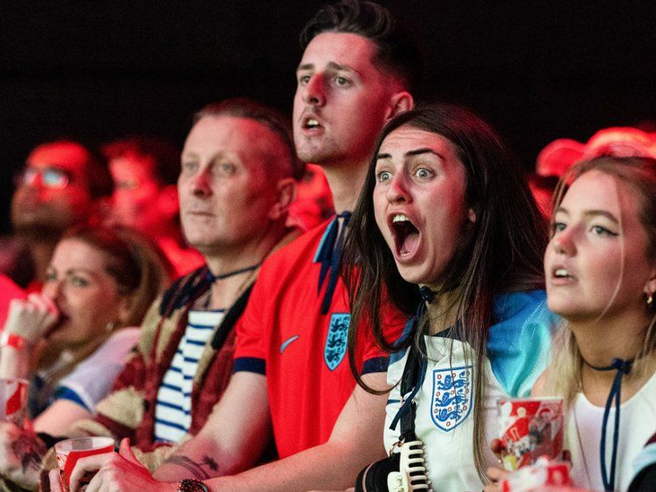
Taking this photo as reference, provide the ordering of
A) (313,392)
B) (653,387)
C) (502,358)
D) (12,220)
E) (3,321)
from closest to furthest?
(653,387)
(502,358)
(313,392)
(3,321)
(12,220)

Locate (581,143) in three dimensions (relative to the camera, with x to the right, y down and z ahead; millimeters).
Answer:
(1103, -445, 9937)

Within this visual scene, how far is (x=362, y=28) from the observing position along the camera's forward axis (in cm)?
641

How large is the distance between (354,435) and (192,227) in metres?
1.88

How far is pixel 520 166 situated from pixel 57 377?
3.79 meters

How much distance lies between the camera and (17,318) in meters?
7.97

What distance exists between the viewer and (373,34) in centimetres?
639

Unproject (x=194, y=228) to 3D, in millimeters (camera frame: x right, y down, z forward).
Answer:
(-415, -56, 7111)

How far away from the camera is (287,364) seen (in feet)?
19.7

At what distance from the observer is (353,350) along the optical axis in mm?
5243

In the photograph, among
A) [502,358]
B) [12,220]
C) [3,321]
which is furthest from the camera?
[12,220]

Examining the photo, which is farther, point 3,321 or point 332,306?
point 3,321

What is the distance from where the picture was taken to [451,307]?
494 cm

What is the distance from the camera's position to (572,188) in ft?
13.7

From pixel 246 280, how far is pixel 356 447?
1788mm

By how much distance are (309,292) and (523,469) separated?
251 cm

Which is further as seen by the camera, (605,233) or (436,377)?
(436,377)

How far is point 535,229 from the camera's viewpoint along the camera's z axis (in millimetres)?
4972

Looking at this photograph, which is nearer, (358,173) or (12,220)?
(358,173)

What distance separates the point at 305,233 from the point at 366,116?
750 mm

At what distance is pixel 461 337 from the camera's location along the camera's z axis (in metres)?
4.74

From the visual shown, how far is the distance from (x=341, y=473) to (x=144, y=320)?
2.49m

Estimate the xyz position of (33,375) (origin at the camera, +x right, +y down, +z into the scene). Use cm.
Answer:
(-111, 49, 862)
